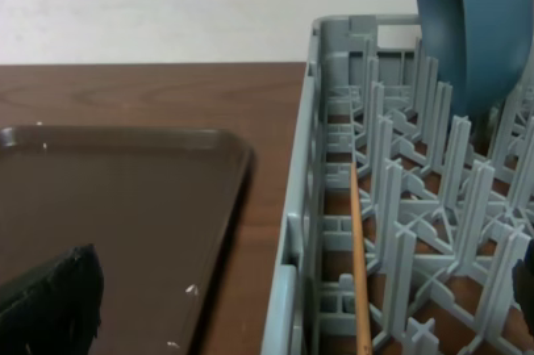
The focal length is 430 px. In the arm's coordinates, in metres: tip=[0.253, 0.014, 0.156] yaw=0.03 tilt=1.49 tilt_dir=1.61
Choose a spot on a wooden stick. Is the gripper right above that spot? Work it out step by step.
Wooden stick: at (361, 275)
Going straight down, the gripper lands: below the picture
Gap right in the picture ≈ 0.028 m
Gap up in the picture ≈ 0.120 m
Picture right, in the arm's axes = (cos(yaw), sin(yaw)) = (cos(0.03), sin(0.03)) = (1.000, 0.030)
Picture up, in the arm's axes = (-sin(yaw), cos(yaw)) = (-0.030, 1.000)
Move = gap right × picture right + gap up × picture up = 0.028 × (1.000, 0.030) + 0.120 × (-0.030, 1.000) = (0.024, 0.121) m
Goal = tip + move = (0.253, 0.014) + (0.024, 0.121) = (0.277, 0.135) m
Length of the move = √(0.024² + 0.121²) = 0.123 m
Lined up (within 0.02 m)? 0.123 ≥ 0.02, so no
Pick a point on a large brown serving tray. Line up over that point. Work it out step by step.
Large brown serving tray: at (41, 189)
Going straight down, the gripper lands: below the picture
Gap right in the picture ≈ -0.248 m
Gap up in the picture ≈ 0.239 m
Picture right, in the arm's axes = (cos(yaw), sin(yaw)) = (cos(0.03), sin(0.03)) = (1.000, 0.030)
Picture up, in the arm's axes = (-sin(yaw), cos(yaw)) = (-0.030, 1.000)
Move = gap right × picture right + gap up × picture up = -0.248 × (1.000, 0.030) + 0.239 × (-0.030, 1.000) = (-0.255, 0.232) m
Goal = tip + move = (0.253, 0.014) + (-0.255, 0.232) = (-0.002, 0.246) m
Length of the move = √((-0.255)² + 0.232²) = 0.345 m
Lined up before the move (within 0.02 m)? 0.345 ≥ 0.02, so no
